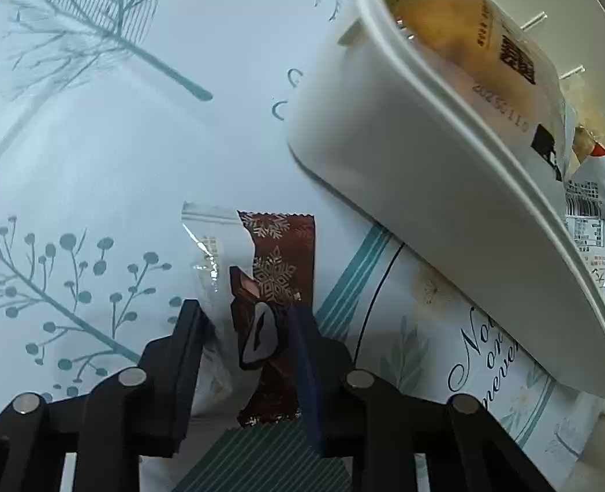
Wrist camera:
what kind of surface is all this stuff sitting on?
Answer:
it's on a pale table cover printed with teal branches, leaves and stripes.
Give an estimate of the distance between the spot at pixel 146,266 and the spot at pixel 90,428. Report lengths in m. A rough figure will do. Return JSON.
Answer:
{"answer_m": 0.08}
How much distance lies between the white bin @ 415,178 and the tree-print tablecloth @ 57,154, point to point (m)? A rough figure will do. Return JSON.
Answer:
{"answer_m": 0.13}
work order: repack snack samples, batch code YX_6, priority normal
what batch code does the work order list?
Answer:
the batch code is YX_6.
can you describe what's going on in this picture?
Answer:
a black two-fingered gripper is reaching down around a small brown and white wrapped packet with snowflakes on it. to the upper right there's a white container holding some packaged items. everything is on a pale cover printed with teal plants and some black script.
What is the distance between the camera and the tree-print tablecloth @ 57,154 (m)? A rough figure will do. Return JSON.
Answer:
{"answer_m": 0.11}
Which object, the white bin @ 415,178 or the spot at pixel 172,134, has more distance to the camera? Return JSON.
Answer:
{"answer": "spot at pixel 172,134"}
